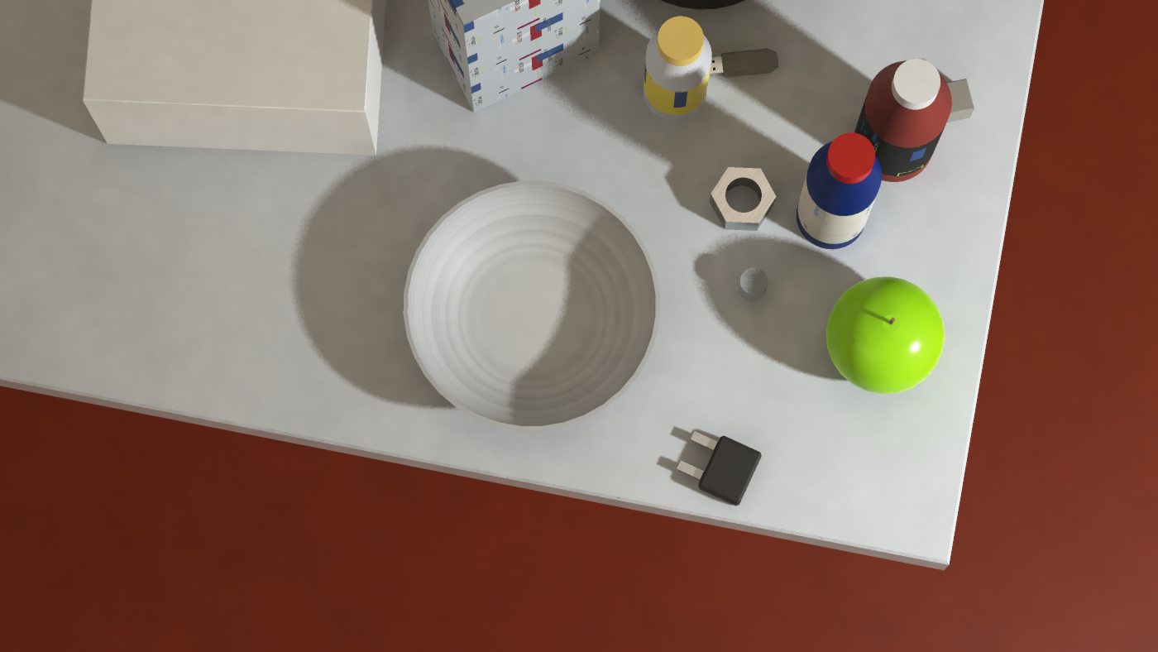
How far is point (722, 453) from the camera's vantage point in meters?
1.827

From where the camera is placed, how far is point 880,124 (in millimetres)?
1790

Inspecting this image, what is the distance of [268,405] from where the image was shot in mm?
1848

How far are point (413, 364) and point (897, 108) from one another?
368mm

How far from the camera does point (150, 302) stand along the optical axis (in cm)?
186.4

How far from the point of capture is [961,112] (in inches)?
73.79

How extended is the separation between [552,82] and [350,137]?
151 millimetres

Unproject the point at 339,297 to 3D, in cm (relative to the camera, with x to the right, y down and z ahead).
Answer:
(-16.3, -1.9, 186.5)

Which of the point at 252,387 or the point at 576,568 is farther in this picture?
the point at 576,568

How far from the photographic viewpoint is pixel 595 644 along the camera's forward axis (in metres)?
2.686

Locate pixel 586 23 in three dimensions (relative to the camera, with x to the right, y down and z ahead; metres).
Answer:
(0.005, -0.202, 1.830)

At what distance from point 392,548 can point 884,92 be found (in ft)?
3.509

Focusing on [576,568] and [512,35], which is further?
[576,568]

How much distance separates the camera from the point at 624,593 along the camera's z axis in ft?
8.849

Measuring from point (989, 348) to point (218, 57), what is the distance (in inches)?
46.10

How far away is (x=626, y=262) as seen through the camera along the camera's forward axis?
1847 millimetres

